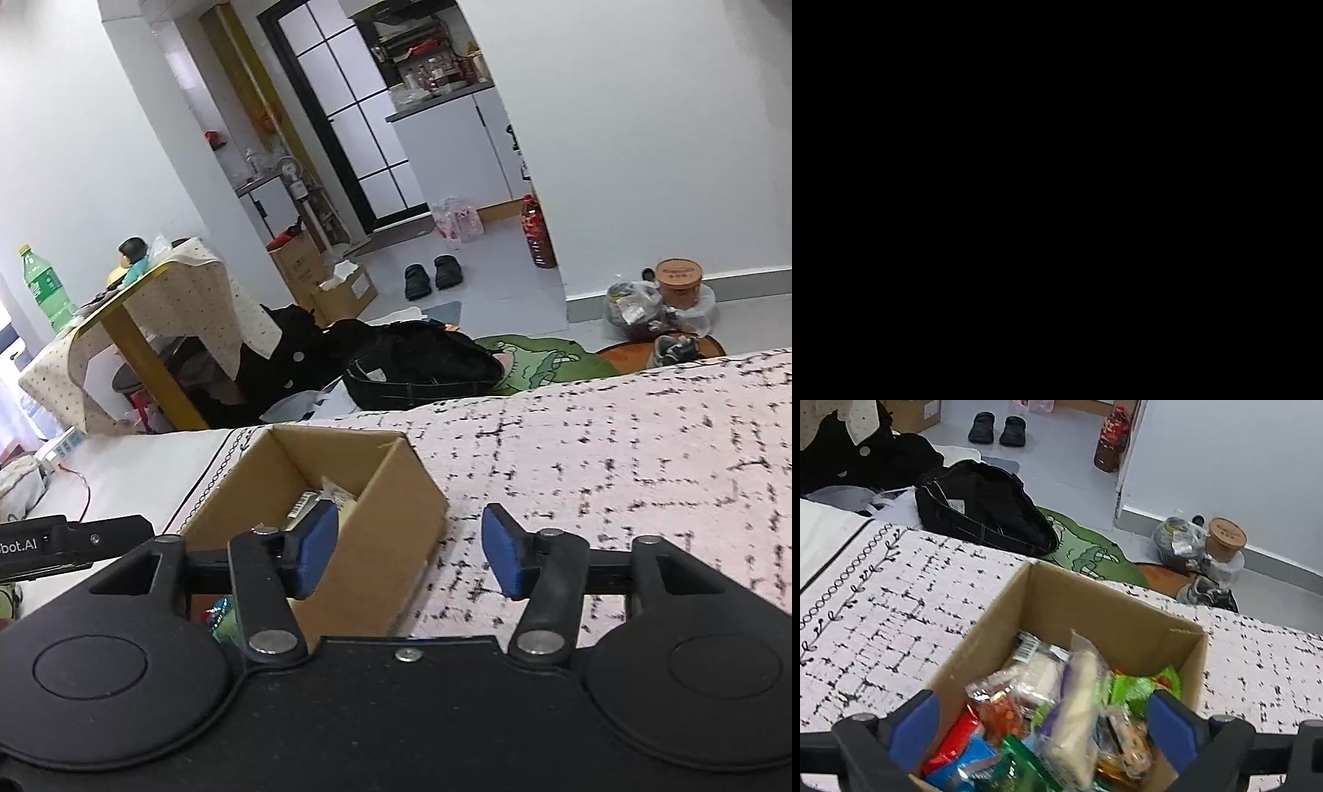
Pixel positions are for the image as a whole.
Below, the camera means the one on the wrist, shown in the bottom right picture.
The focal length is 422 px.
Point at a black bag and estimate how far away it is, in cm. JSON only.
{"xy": [987, 513], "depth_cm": 104.4}
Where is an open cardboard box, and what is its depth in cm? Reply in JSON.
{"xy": [1050, 598], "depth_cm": 34.5}
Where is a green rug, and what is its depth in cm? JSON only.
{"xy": [1095, 554], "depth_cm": 128.6}
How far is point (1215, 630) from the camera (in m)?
0.429
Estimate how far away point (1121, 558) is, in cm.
128.5
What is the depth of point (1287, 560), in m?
1.338
